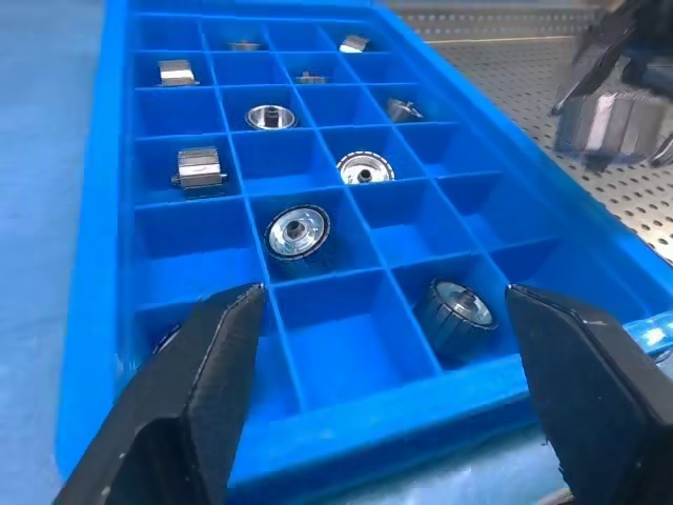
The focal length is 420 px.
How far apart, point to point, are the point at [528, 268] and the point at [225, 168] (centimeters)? 17.8
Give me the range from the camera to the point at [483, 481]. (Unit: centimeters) 15.4
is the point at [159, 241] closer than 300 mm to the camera Yep.
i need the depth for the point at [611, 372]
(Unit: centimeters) 6.6
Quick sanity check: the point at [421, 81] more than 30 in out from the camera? Nope.
